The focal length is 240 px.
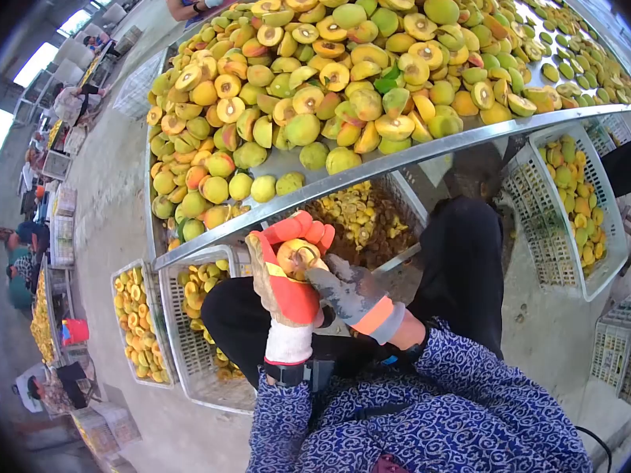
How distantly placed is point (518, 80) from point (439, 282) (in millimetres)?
485

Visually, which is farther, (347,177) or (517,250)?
(517,250)

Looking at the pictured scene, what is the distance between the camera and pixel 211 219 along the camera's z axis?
49.1 cm

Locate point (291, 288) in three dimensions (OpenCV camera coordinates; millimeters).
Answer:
(-30, 65, 299)

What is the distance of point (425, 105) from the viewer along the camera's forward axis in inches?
14.24

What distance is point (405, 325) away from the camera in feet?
0.99

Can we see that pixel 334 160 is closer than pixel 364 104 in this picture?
No

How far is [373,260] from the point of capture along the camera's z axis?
0.71 meters

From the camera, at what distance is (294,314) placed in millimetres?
296

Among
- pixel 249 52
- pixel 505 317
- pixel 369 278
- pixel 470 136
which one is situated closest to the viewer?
pixel 369 278

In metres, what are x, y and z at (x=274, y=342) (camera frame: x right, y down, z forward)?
(-0.056, 0.144, 0.305)

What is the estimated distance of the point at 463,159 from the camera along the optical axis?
2.370ft

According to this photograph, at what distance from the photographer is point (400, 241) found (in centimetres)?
69.3

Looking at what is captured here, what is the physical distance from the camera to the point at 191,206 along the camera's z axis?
0.48 m

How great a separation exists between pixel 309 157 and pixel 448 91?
31.6cm

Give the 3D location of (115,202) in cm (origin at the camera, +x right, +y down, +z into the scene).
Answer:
(-142.9, -25.6, 128.4)

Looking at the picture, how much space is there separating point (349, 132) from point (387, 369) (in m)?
0.42

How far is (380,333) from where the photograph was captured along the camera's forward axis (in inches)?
11.24

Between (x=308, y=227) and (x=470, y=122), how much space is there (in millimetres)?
407

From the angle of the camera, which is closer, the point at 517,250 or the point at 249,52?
the point at 249,52

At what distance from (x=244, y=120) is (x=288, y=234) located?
275mm

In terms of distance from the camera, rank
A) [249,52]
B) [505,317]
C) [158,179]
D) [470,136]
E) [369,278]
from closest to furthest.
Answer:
[369,278] < [470,136] < [249,52] < [158,179] < [505,317]

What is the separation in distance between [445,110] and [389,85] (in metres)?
0.13
